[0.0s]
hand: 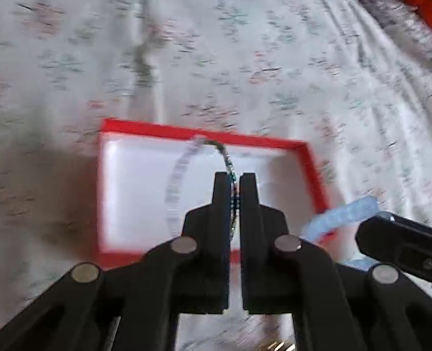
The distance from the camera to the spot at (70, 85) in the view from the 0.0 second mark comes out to 9.9 inches.
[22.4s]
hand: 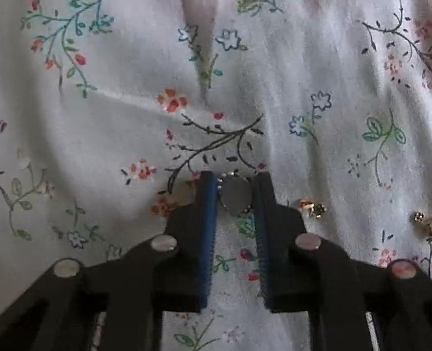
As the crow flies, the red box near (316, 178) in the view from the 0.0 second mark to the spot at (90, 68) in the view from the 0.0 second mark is 9.1 inches.
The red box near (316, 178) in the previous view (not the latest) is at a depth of 10.5 inches.
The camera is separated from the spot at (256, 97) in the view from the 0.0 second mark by 13.6 inches.
